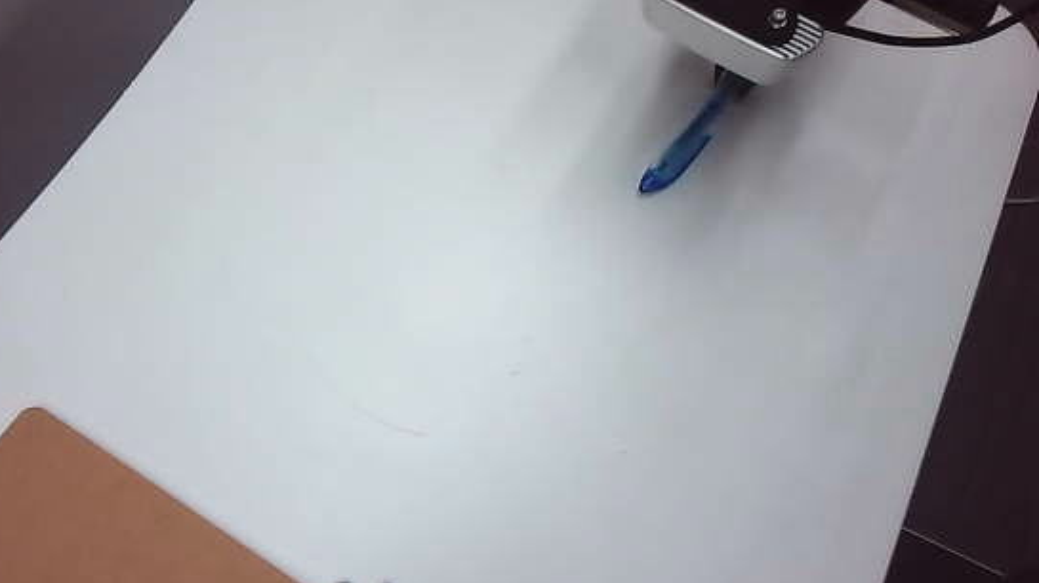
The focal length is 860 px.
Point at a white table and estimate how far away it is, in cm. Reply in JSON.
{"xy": [487, 347], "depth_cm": 41.1}
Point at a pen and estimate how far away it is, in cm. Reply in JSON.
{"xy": [677, 153], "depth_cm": 43.9}
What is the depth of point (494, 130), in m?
0.465
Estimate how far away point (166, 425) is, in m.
0.399
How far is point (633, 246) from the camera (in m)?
0.431
